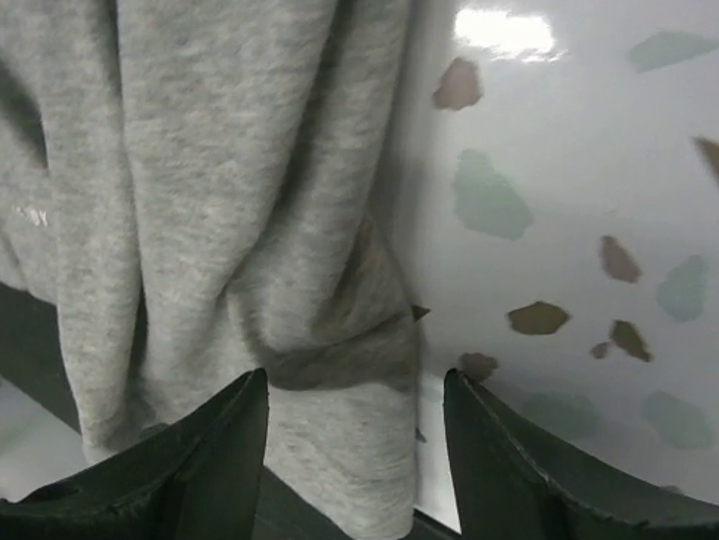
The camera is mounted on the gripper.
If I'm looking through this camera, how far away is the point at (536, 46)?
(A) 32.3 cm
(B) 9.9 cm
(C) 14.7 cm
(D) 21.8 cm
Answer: (B)
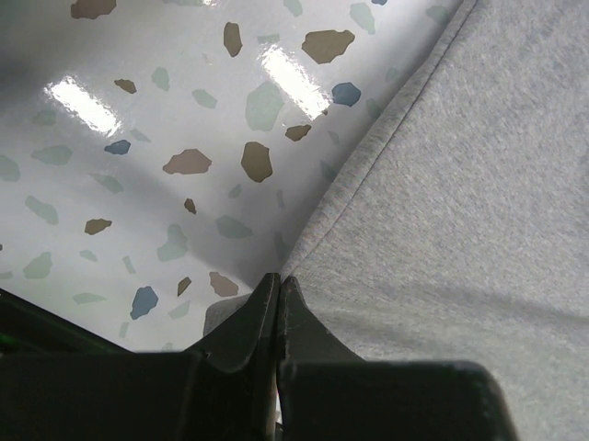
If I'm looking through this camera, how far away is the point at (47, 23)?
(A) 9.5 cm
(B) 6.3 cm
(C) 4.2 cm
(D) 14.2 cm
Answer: (D)
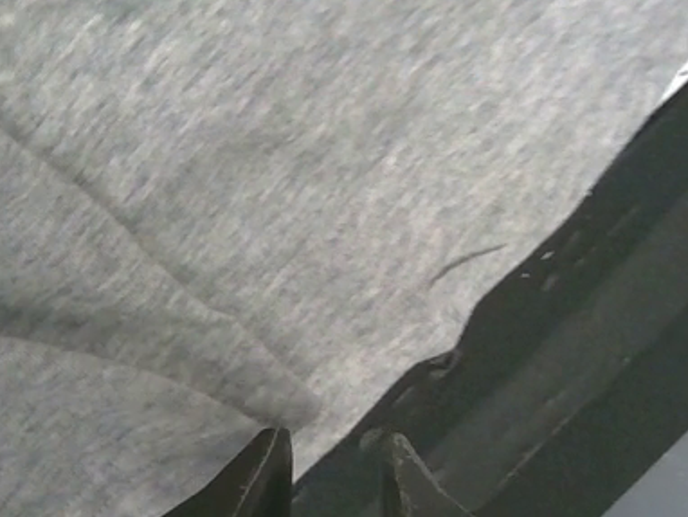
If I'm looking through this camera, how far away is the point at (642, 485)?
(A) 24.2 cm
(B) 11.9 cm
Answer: (A)
